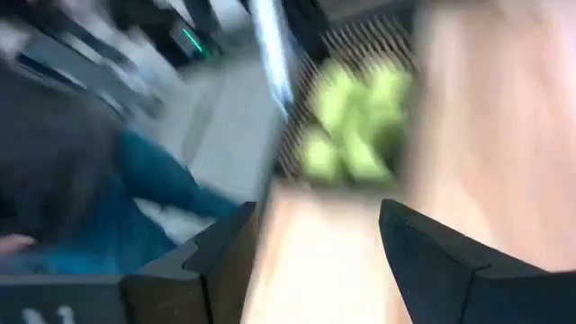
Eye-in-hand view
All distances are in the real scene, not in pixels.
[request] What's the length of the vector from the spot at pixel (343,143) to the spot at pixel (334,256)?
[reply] 3.5 inches
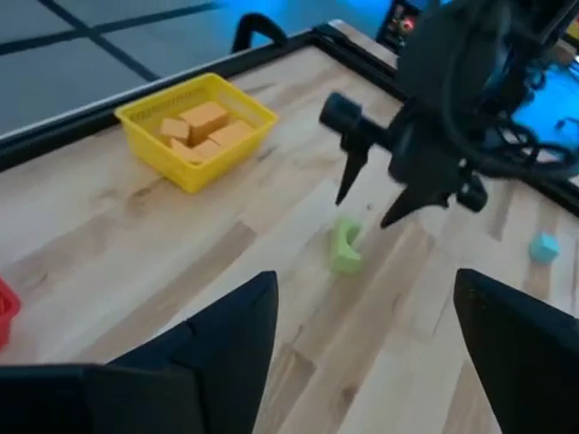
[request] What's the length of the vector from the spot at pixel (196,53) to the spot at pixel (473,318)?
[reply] 98.2 inches
